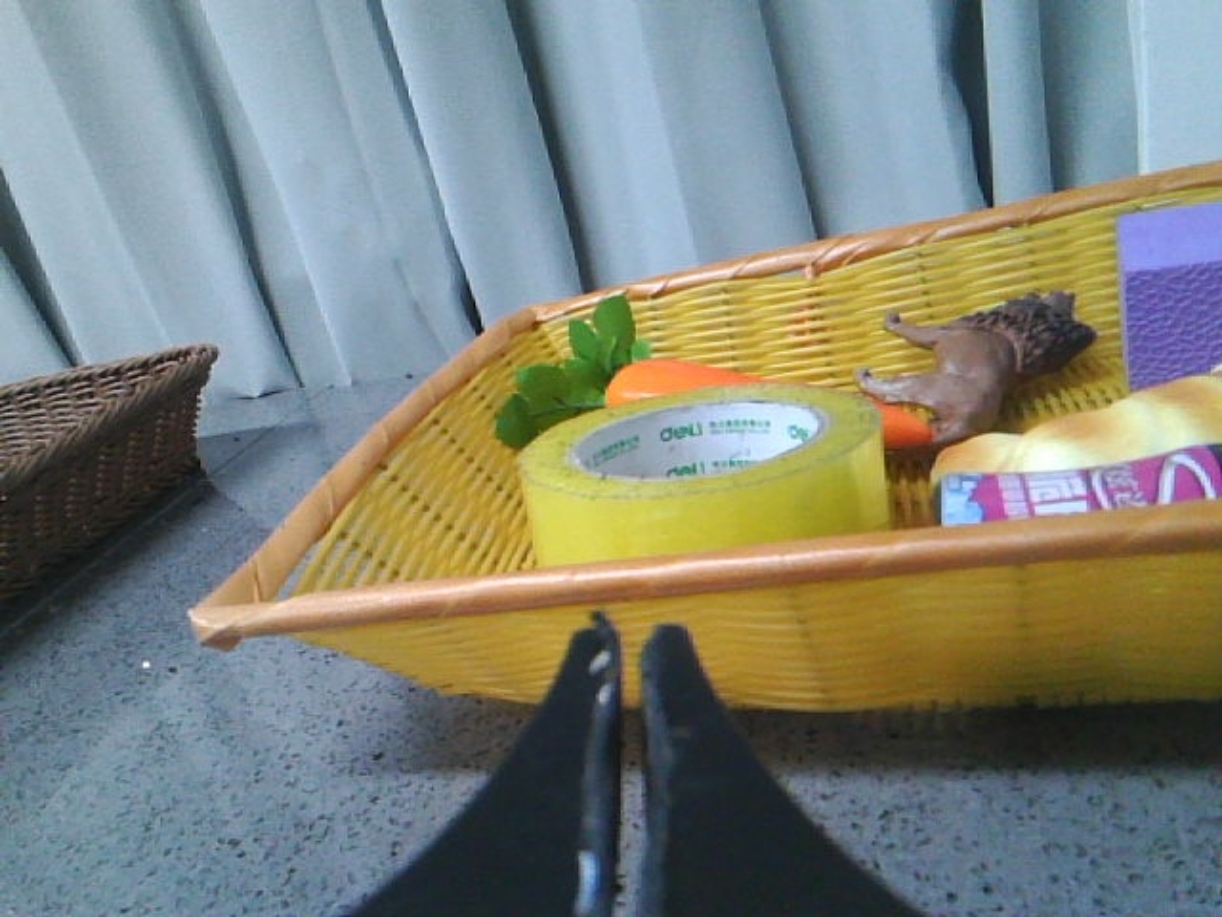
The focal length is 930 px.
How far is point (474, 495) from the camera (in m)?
0.369
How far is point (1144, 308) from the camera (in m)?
0.323
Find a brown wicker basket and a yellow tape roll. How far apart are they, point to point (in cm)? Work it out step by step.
Brown wicker basket: at (96, 438), depth: about 47.9 cm
Yellow tape roll: at (795, 482), depth: about 24.2 cm
Offset in the image plane: about 31.1 cm
Depth offset = 47.9 - 24.2 = 23.7 cm
Total distance = sqrt(offset in the image plane^2 + depth offset^2) = sqrt(31.1^2 + 23.7^2) = 39.1 cm
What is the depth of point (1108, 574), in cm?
18.0
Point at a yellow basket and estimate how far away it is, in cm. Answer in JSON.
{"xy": [1072, 610], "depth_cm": 19.0}
